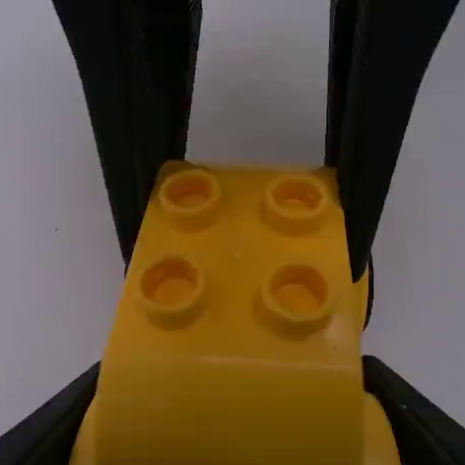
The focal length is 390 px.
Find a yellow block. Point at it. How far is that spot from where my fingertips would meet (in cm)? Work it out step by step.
Where the fingertips would meet: at (237, 379), depth ≈ 9.5 cm
Yellow block: at (232, 373), depth ≈ 4.9 cm
Ahead = object depth - fingertip depth = 4.9 - 9.5 = -4.6 cm
Right of the fingertips ≈ -0.1 cm
Down from the fingertips ≈ -1.8 cm
Total distance = √(ahead² + right² + down²) = √((-4.6)² + (-0.1)² + (-1.8)²) = 4.9 cm
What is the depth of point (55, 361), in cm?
10.6
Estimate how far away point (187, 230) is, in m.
0.063
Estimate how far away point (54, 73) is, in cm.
19.6
